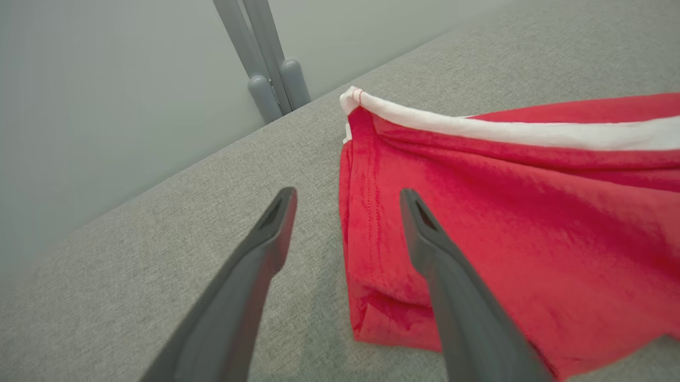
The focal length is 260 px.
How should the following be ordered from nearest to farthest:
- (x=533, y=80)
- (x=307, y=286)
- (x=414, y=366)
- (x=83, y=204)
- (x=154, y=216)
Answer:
(x=414, y=366), (x=307, y=286), (x=154, y=216), (x=533, y=80), (x=83, y=204)

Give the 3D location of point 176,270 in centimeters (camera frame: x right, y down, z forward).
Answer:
(-10.4, 5.6, 16.3)

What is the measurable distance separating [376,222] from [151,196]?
0.186 metres

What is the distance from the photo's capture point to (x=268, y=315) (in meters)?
0.143

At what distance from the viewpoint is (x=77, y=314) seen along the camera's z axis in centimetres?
15.4

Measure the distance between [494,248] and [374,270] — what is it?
0.065 m

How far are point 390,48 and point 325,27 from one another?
0.596 feet

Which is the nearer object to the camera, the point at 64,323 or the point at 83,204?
the point at 64,323

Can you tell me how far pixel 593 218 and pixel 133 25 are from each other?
1.607 ft

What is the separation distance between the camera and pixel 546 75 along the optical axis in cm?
23.2

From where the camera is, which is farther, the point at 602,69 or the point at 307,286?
the point at 602,69

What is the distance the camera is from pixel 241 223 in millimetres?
177

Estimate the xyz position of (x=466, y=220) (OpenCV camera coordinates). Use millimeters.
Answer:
(74, 22, 150)

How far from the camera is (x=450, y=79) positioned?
24.4cm

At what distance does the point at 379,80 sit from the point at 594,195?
0.659 feet

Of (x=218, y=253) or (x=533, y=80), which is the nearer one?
(x=218, y=253)

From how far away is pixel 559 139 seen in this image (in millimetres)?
134

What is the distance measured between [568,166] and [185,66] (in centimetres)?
46.9

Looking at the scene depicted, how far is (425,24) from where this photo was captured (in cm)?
58.1

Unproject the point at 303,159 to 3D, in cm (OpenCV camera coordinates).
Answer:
(-2.8, -1.8, 20.5)

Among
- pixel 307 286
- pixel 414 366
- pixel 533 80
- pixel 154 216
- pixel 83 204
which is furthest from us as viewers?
pixel 83 204

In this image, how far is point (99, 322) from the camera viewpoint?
150 mm

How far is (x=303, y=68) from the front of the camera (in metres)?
0.501
